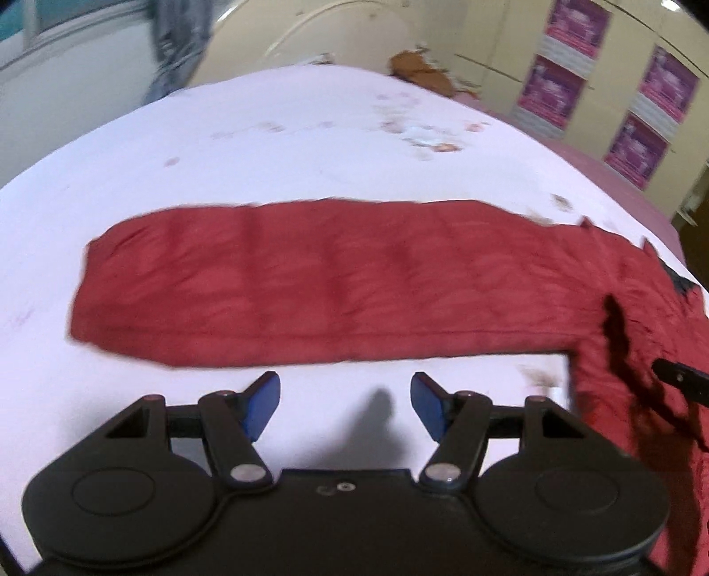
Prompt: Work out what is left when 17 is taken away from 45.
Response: Taking 17 away from 45 leaves 28.

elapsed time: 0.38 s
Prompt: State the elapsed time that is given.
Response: The elapsed time is 0.38 s.

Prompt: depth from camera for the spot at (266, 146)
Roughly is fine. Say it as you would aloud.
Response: twelve inches

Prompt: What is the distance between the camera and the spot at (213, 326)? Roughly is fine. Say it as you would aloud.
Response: seven inches

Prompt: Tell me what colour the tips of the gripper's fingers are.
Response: The tips of the gripper's fingers are blue.

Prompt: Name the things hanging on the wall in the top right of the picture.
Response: They look like purple and white posters.

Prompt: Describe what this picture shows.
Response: A black gripper with blue fingertips is in front of a white surface with a red piece of fabric or clothing lying across it, and purple posters hang on a wall in the background.

